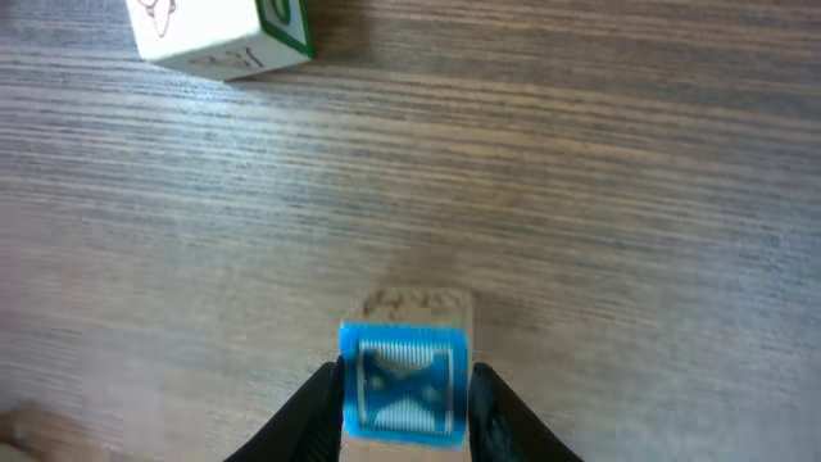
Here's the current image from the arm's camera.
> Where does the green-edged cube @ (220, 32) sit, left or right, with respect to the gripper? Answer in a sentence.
From the hand's current position, the green-edged cube @ (220, 32) is to the left.
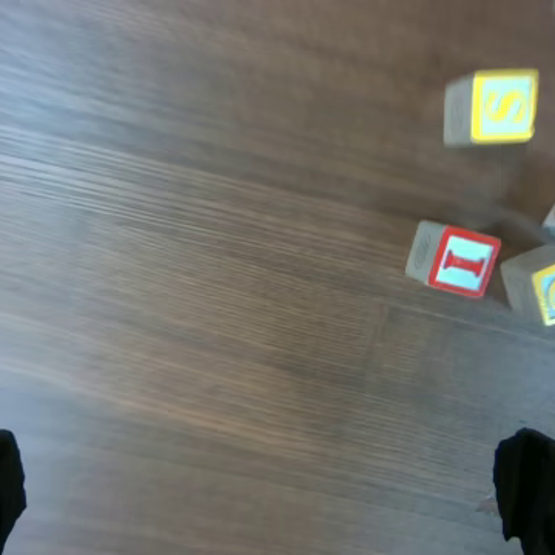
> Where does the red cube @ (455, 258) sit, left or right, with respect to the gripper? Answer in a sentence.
From the hand's current position, the red cube @ (455, 258) is to the right.
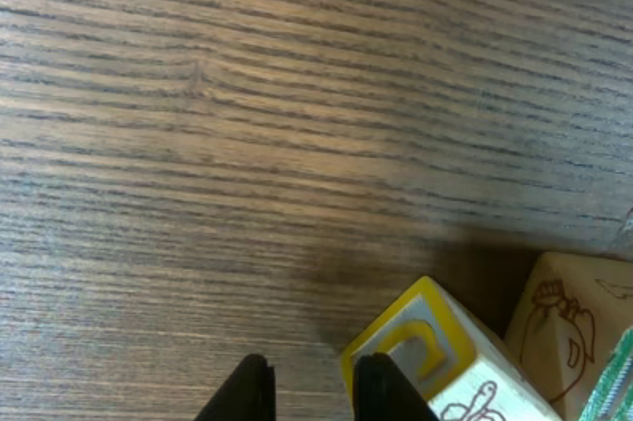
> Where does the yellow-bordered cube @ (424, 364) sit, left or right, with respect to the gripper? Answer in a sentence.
From the hand's current position, the yellow-bordered cube @ (424, 364) is to the right.
